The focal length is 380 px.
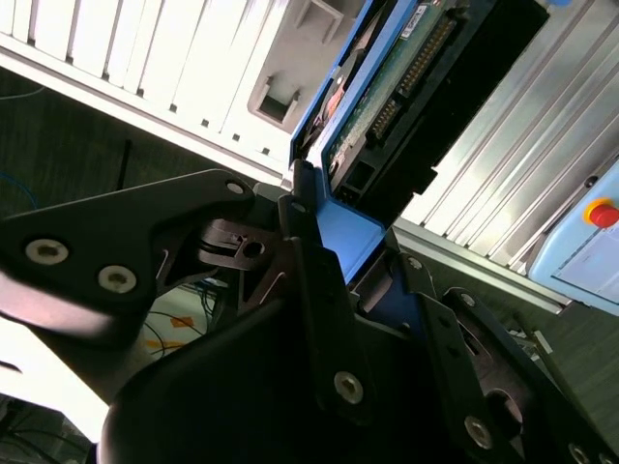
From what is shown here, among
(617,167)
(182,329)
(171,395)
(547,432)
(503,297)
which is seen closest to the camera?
(171,395)

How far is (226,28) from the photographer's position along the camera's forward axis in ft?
1.343

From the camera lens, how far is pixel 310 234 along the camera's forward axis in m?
0.111

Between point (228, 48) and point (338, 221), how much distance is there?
0.359 m

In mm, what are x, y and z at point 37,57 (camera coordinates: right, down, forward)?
(-302, -192, 420)

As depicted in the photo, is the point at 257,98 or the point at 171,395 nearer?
the point at 171,395

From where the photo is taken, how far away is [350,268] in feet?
0.477

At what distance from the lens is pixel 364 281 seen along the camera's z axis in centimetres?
14.2

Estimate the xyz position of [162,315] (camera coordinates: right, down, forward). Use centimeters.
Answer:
(-57.5, 33.8, 150.2)

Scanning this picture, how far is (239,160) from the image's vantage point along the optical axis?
0.483 meters

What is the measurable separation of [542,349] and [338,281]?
1.901 metres

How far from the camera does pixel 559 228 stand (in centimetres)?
49.3

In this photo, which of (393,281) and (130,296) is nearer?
(130,296)

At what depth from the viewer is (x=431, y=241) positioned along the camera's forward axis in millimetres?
551

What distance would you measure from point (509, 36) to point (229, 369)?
11.1cm

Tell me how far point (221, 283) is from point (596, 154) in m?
1.110

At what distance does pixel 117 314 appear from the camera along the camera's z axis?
6.5 centimetres

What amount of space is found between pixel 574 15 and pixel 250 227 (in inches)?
18.90

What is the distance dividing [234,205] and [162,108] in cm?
40.1

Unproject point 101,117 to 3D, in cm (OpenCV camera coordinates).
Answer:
(-69.3, -37.6, 126.6)

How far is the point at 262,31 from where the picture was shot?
1.350ft

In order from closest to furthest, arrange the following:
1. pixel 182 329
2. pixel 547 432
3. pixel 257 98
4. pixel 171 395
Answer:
pixel 171 395, pixel 547 432, pixel 257 98, pixel 182 329

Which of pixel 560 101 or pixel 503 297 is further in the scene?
pixel 503 297
